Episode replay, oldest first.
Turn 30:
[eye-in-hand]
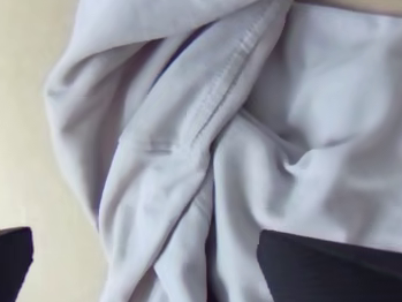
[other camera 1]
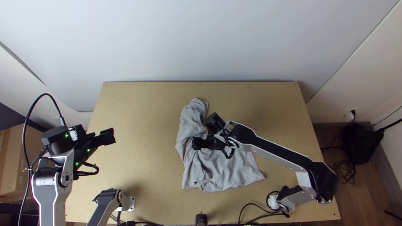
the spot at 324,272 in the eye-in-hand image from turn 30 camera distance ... 0.080m
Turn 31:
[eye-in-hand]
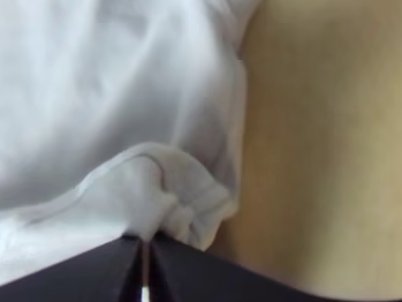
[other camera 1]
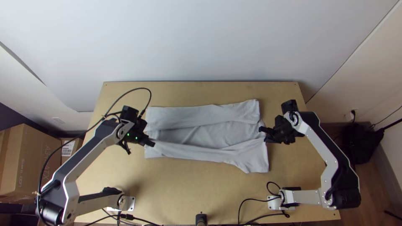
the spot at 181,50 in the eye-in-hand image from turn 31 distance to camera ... 0.157m
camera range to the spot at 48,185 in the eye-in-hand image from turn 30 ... 0.274m
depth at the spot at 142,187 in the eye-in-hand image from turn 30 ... 0.199m
